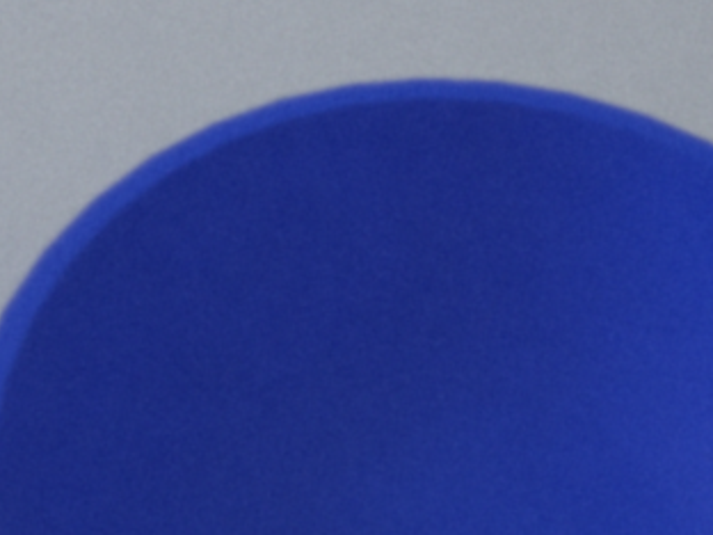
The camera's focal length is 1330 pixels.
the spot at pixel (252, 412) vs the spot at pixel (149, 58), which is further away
The spot at pixel (149, 58).
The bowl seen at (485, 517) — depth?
13.8 centimetres.
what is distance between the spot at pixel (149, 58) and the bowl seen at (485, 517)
8.2 centimetres.
